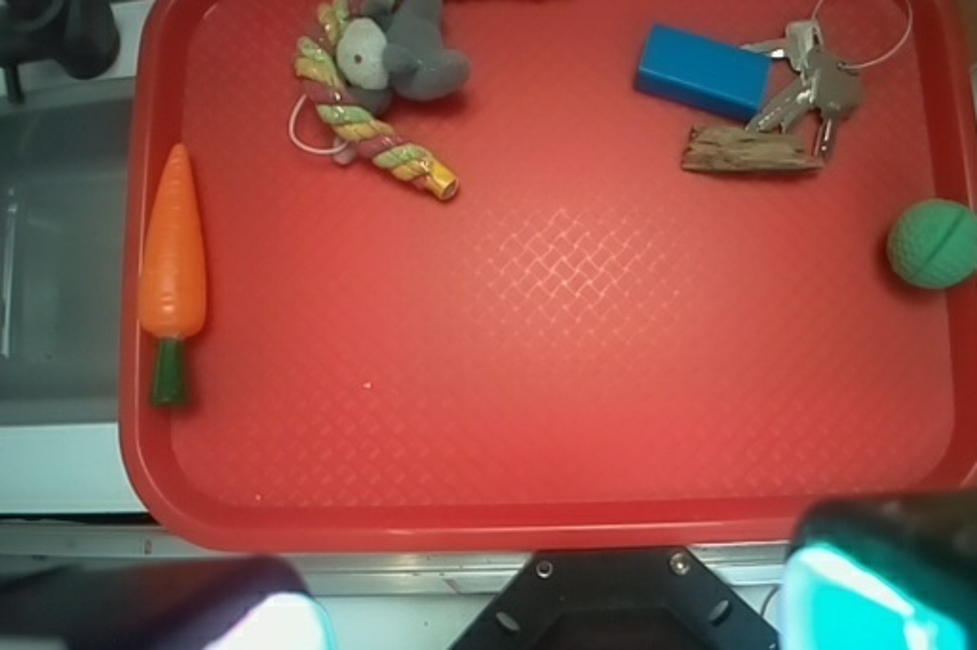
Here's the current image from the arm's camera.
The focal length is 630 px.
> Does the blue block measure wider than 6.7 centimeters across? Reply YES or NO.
NO.
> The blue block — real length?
Roughly 6.4 centimeters at its longest.
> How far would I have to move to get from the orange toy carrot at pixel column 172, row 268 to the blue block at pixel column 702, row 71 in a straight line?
About 26.6 centimeters apart.
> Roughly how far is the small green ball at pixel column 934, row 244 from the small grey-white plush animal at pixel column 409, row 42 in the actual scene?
It comes to 26.4 centimeters.
